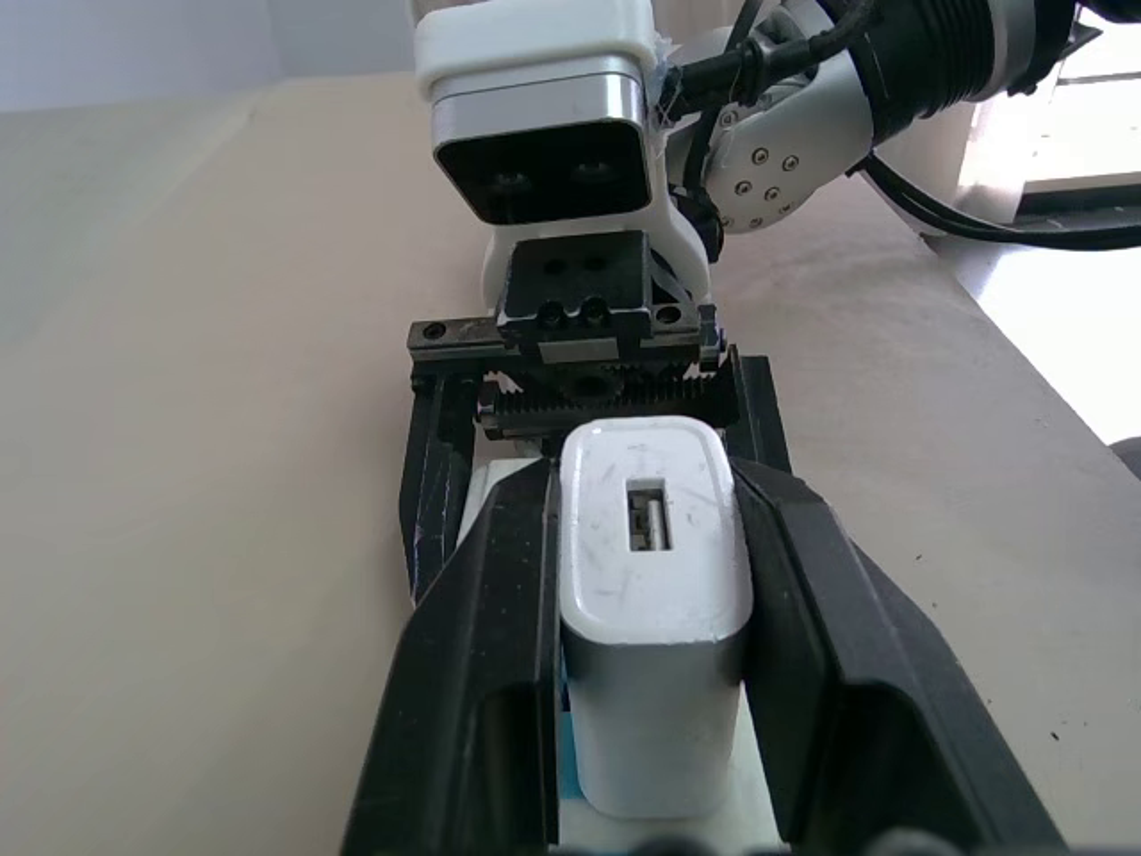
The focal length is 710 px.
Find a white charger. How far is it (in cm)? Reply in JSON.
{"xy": [651, 607], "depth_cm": 7.6}
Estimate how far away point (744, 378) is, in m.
0.162
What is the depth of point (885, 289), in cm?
26.9
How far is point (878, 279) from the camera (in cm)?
27.5
